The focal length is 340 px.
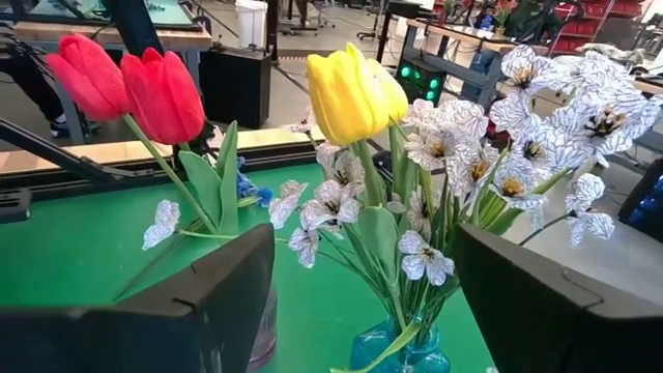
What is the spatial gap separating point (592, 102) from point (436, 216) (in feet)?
0.311

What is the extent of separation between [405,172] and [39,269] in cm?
50.5

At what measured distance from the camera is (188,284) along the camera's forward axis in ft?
0.216

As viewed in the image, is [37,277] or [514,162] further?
[37,277]

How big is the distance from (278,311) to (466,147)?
0.338 meters

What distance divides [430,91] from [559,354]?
3.878 metres

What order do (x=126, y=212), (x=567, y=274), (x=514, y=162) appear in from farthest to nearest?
1. (x=126, y=212)
2. (x=514, y=162)
3. (x=567, y=274)

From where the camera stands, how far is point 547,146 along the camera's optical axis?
17.0cm

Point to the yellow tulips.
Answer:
(352, 93)

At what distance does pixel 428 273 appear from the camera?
0.664 ft

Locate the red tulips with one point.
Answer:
[131, 88]

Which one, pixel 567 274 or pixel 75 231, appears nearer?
pixel 567 274

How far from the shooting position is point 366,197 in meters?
0.201

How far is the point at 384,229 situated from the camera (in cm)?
20.0

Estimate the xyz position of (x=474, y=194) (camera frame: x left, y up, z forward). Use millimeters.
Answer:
(-79, -4, 185)

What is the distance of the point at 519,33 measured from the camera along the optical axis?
10.557 feet

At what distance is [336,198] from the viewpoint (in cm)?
19.9

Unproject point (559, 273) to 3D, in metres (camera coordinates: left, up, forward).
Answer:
(-0.049, -0.018, 0.071)

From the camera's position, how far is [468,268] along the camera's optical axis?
95 mm
